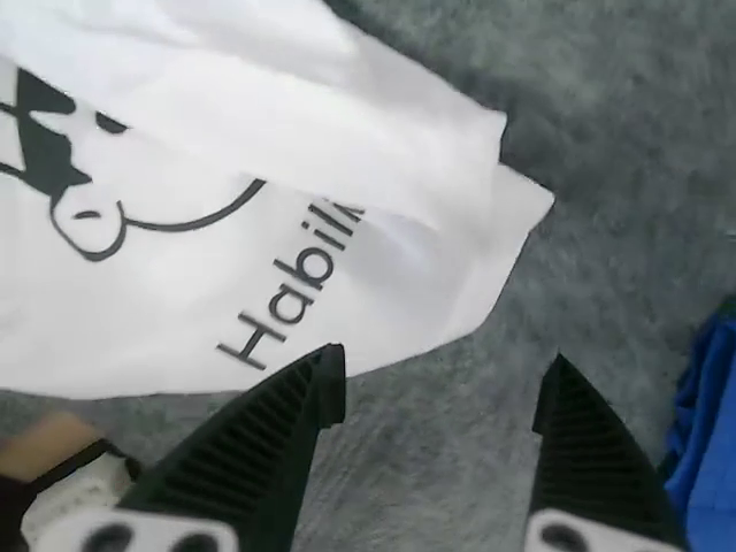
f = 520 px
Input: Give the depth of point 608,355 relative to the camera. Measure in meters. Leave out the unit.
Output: 0.213
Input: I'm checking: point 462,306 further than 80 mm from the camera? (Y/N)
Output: Y.
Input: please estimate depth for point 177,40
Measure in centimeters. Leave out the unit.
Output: 16.2
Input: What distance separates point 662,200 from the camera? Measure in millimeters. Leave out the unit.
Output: 184
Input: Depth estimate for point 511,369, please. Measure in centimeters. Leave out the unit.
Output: 21.6
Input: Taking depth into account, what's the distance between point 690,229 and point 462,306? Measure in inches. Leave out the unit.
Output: 3.4
